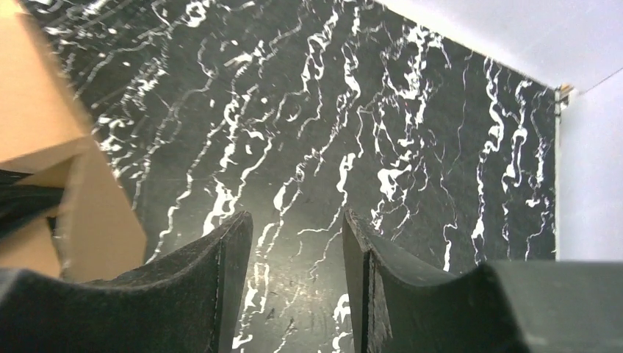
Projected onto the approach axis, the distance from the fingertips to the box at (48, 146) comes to 1.1 inches.
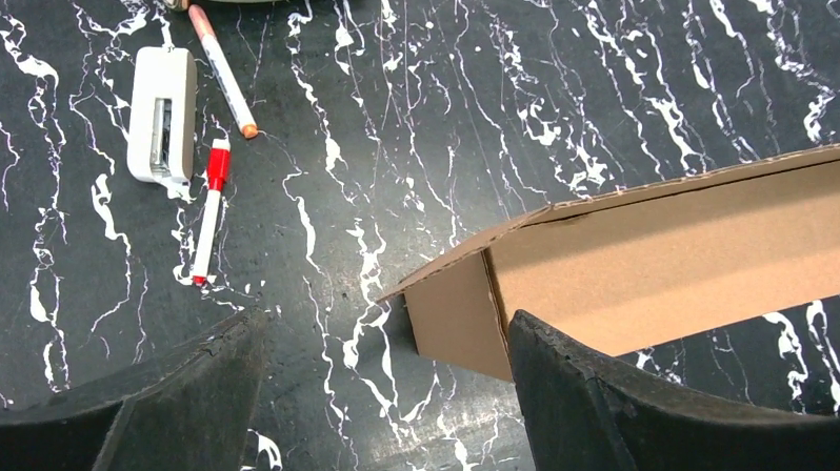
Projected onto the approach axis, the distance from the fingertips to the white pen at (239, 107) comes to 9.4 inches.
